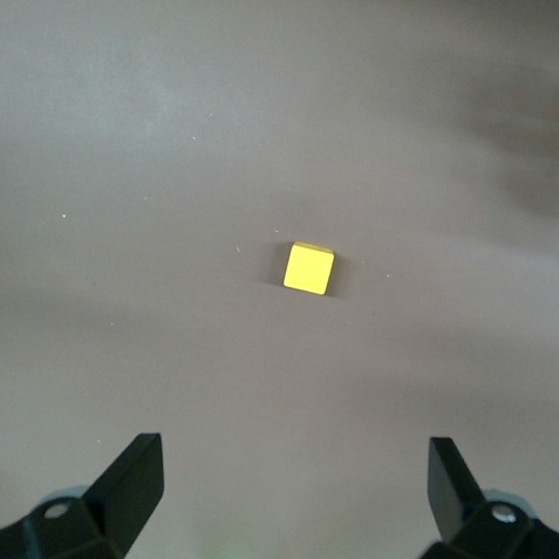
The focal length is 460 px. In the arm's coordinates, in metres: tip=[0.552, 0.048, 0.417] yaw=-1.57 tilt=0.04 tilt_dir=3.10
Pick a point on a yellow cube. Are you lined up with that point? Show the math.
Yellow cube: at (309, 270)
Spot straight below the gripper: (318, 285)
Offset right in the image ≈ -0.009 m
Offset up in the image ≈ 0.018 m
Image right, in the arm's axes = (cos(yaw), sin(yaw)) = (cos(-1.57), sin(-1.57)) = (0.001, -1.000)
Image up, in the arm's axes = (-sin(yaw), cos(yaw)) = (1.000, 0.001)
Move = offset right × image right + offset up × image up = -0.009 × (0.001, -1.000) + 0.018 × (1.000, 0.001) = (0.018, 0.009) m
Target = tip + move = (0.552, 0.048) + (0.018, 0.009) = (0.570, 0.057) m
Length of the move = √(0.018² + 0.009²) = 0.02012 m
Lined up (within 0.02 m)? 0.02012 ≥ 0.02, so no
